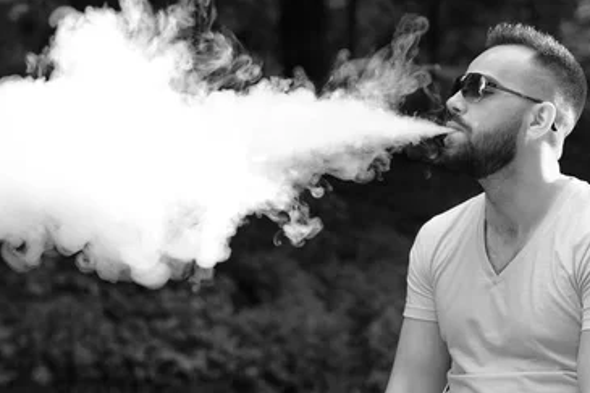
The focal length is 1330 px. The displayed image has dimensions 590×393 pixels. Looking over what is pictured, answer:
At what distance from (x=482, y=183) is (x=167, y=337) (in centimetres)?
765

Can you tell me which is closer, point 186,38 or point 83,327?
point 186,38

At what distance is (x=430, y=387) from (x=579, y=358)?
21.8 inches

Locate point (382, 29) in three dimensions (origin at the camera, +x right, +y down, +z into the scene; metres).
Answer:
(0.86, -1.65, 13.23)

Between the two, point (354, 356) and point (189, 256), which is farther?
point (354, 356)

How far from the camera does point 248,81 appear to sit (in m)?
4.97

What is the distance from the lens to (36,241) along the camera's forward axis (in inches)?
144

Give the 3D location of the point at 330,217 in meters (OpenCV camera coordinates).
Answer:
(0.31, 0.18, 11.68)

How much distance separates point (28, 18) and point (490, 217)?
7.33 metres

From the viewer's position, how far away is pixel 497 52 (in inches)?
126

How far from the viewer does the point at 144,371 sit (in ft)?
34.3

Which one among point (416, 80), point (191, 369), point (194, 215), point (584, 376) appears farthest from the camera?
point (191, 369)

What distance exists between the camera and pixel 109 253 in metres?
3.52

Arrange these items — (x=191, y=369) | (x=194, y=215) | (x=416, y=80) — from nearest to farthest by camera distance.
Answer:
(x=194, y=215)
(x=416, y=80)
(x=191, y=369)

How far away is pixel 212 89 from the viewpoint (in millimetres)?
4011

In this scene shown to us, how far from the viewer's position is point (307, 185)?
3857mm

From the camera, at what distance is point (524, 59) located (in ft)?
10.4

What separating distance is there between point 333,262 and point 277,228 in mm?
584

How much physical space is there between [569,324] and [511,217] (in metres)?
0.32

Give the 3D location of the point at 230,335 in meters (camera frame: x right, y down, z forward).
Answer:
(-0.52, 1.12, 10.70)

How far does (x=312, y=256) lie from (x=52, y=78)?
796 cm

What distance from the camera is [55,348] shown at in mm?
10383

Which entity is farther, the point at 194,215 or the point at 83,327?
the point at 83,327
